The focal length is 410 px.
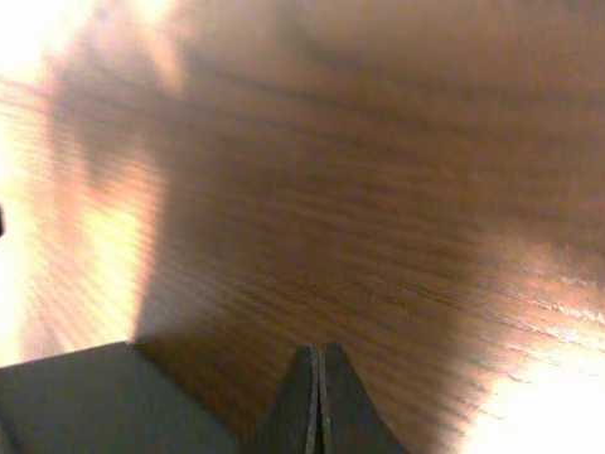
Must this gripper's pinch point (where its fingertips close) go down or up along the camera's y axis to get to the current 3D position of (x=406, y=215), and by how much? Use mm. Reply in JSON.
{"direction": "up", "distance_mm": 39}

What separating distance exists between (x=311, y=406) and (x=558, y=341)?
0.08 metres

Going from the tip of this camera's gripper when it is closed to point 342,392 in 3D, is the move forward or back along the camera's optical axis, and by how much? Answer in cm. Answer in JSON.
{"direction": "back", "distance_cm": 2.4}

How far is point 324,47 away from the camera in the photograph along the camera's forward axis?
0.522 ft

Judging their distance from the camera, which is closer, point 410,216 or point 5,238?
point 410,216

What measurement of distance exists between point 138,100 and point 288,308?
165mm

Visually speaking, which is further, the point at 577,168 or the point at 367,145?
the point at 367,145

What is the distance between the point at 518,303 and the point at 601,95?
0.06 metres

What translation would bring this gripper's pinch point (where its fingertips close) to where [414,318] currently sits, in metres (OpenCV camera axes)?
(0.036, -0.003, 0.043)

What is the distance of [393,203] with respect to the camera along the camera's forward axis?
0.14m

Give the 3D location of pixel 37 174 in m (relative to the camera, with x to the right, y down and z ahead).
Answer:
(-0.237, -0.047, 0.369)

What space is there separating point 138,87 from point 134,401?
0.18 metres

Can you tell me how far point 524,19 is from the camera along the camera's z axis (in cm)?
11.3

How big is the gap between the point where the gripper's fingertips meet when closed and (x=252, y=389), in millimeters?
109

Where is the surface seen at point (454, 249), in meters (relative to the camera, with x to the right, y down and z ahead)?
(0.048, 0.007, 0.128)

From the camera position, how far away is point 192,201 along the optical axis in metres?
0.22

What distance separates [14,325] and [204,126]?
14.11 inches

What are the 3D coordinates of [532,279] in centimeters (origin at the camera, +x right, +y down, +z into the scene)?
(6.6, 1.5, 11.4)

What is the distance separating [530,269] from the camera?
0.12 m

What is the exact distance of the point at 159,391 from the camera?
222 millimetres

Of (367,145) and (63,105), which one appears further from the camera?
(63,105)

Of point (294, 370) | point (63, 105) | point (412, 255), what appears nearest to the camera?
point (294, 370)

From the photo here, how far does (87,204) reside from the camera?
0.30 meters

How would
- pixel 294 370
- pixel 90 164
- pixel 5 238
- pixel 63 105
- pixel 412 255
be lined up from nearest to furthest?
pixel 294 370 → pixel 412 255 → pixel 90 164 → pixel 63 105 → pixel 5 238

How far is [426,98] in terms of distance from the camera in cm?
13.3

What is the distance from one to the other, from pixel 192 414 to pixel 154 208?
116 mm

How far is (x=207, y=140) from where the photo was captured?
0.21 meters
